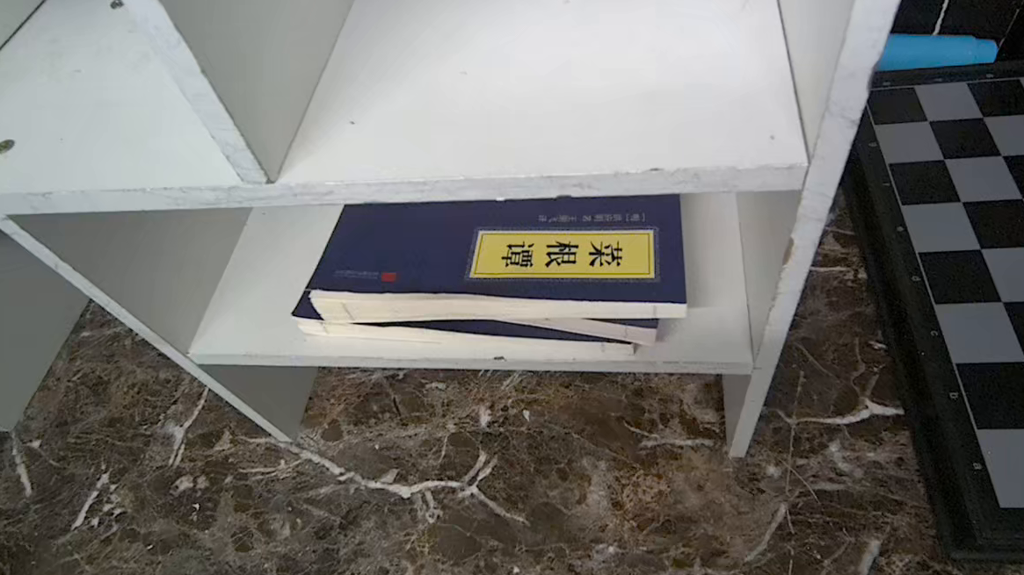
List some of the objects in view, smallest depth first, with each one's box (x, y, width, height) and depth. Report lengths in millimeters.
1. dark blue book: [508, 318, 152, 26]; 290 mm
2. dark blue book: [307, 196, 380, 127]; 292 mm
3. dark blue book: [294, 291, 341, 69]; 308 mm
4. white wooden shelf: [189, 194, 564, 180]; 340 mm
5. bright blue object: [875, 34, 123, 36]; 550 mm

